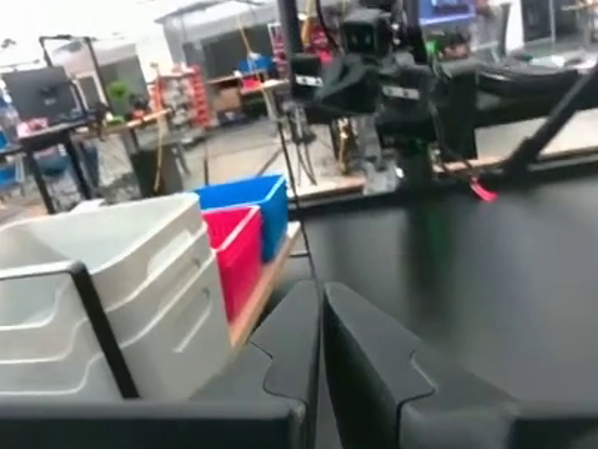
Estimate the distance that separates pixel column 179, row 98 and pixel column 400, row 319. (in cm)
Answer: Straight line: 387.5 cm.
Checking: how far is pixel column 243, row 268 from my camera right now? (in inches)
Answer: I'd say 17.0 in.
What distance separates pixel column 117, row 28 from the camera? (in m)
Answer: About 3.742 m.
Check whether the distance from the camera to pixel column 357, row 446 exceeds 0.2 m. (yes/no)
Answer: no
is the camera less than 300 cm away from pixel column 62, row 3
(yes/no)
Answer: no
